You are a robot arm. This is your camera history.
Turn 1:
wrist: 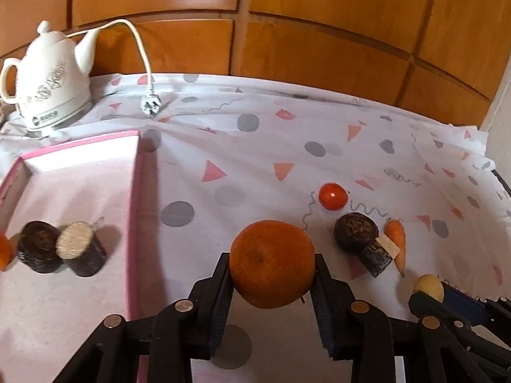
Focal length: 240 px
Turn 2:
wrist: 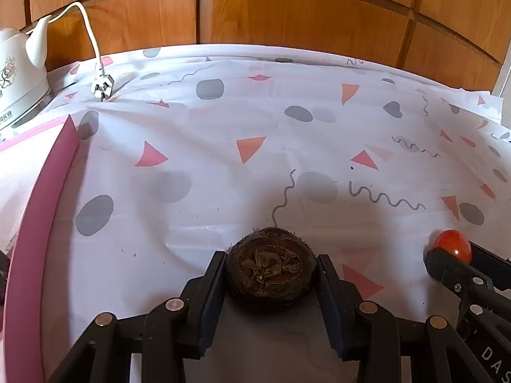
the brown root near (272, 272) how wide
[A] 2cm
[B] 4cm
B

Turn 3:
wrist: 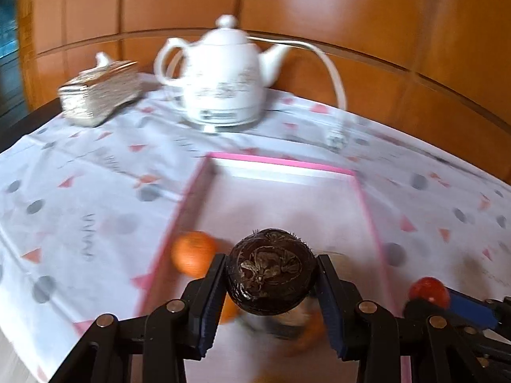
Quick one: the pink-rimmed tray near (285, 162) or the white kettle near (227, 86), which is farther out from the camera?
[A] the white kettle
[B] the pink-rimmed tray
A

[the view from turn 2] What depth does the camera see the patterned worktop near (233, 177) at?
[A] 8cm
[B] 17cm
B

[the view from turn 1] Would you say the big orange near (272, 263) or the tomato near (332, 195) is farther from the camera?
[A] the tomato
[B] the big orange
A

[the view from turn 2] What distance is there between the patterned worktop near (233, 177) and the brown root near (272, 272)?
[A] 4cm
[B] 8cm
B

